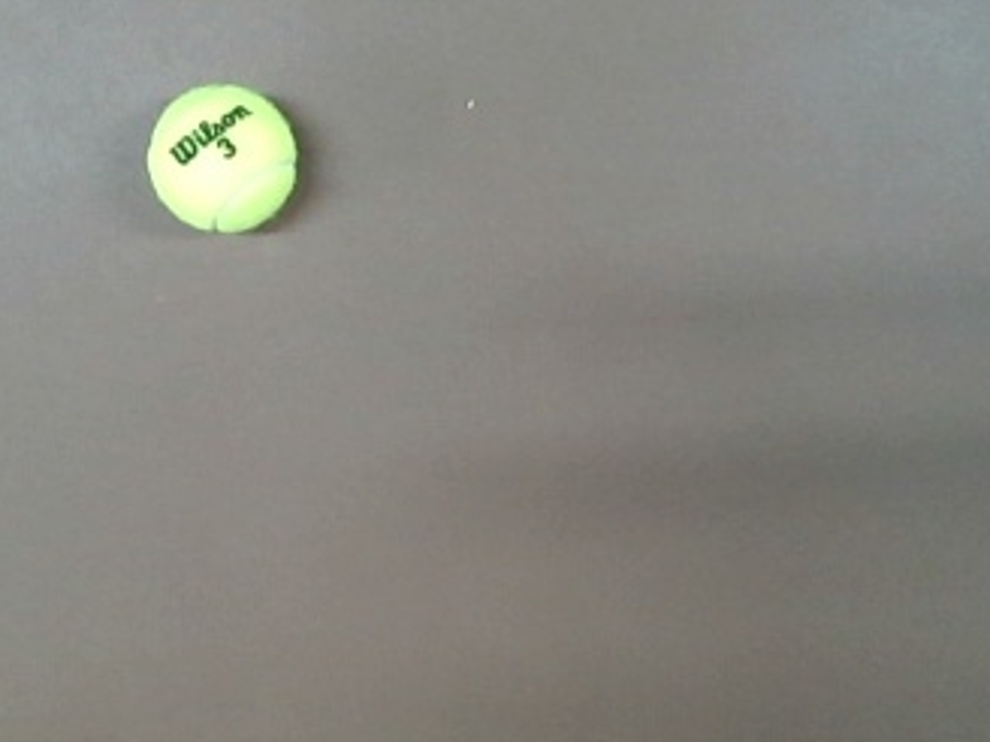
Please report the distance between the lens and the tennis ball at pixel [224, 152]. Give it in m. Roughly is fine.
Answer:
about 0.52 m
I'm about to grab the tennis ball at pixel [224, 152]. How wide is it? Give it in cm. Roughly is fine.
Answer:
about 7 cm
